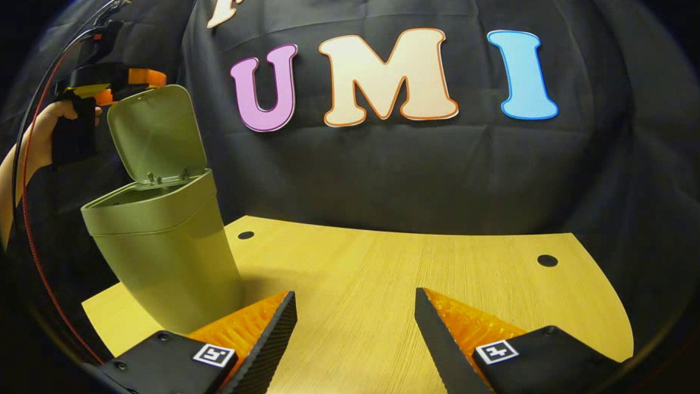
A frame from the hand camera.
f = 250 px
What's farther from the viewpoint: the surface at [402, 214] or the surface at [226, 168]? Looks like the surface at [226, 168].
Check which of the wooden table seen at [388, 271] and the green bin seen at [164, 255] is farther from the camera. Farther: the wooden table
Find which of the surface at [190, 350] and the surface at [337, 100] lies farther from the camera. Probably the surface at [337, 100].
